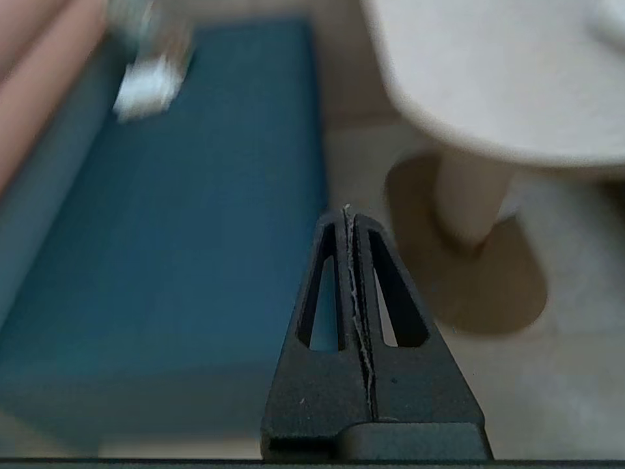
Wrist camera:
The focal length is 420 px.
Range to the surface at column 260, row 124? I need it in centimeters. Use a full sentence.
Relative to the camera, the surface at column 260, row 124 sits at a depth of 88.8 cm.
Could you check if the surface at column 34, row 213 is closer to the camera than 30 cm? (Y/N)
N
Need depth of the surface at column 605, row 346 from the camera. I need it in centimeters. Use a full sentence.
Judging by eye, the surface at column 605, row 346 is 97.3 cm from the camera.
What's the distance to the surface at column 152, row 279 from the camera position? I need it in centimeters. Use a full sentence.
The surface at column 152, row 279 has a depth from the camera of 63.3 cm.
Estimate depth: the surface at column 49, row 367. I need it in centimeters. Use a full sentence.
The picture puts the surface at column 49, row 367 at a depth of 54.8 cm.
I'm trying to figure out if the surface at column 62, row 423 or the surface at column 622, row 307 is closer to the camera. Which? Use a full sentence.
Measured from the camera, the closer of the surface at column 62, row 423 and the surface at column 622, row 307 is the surface at column 62, row 423.
